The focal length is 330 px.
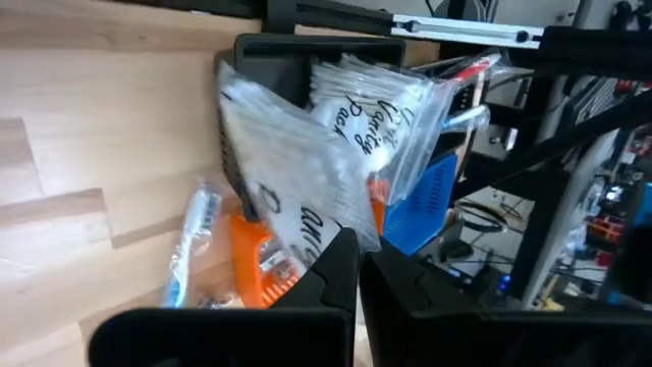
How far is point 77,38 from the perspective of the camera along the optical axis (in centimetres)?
16.2

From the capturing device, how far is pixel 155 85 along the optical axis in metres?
0.194

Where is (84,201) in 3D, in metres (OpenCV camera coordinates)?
(-0.138, 0.010, 0.188)

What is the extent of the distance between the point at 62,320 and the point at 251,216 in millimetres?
131

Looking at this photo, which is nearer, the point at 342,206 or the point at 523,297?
the point at 342,206

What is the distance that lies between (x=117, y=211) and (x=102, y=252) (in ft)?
0.091

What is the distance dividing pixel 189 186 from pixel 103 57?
0.093 metres

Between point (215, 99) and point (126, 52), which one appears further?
point (215, 99)

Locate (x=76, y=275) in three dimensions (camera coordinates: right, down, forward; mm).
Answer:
(-151, 55, 199)

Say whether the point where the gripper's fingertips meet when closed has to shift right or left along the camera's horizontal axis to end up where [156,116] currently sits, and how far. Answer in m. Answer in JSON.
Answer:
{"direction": "left", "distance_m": 0.113}

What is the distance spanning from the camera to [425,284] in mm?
67

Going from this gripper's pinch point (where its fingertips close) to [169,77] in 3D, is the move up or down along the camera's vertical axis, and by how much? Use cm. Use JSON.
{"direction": "up", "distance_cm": 8.3}

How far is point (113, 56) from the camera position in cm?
17.5

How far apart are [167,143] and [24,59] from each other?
0.077m

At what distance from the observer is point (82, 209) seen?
0.619ft

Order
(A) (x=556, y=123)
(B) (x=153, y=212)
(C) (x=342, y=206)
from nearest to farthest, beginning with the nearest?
(C) (x=342, y=206) → (B) (x=153, y=212) → (A) (x=556, y=123)

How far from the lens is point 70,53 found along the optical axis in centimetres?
16.2

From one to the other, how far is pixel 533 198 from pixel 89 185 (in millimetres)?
850

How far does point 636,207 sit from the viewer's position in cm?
92.3

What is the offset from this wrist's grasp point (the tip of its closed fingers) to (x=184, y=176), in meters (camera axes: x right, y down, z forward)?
(-0.107, -0.024, 0.118)

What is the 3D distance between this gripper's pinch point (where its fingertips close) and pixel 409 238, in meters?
0.329

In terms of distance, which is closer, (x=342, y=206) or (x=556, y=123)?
(x=342, y=206)

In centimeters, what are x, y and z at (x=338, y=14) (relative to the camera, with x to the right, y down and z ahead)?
(1.1, -13.9, 27.0)

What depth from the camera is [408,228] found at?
1.422 feet

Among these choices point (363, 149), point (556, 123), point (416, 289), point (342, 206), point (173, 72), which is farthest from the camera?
point (556, 123)

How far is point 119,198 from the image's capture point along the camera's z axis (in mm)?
201

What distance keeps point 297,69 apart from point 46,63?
156mm
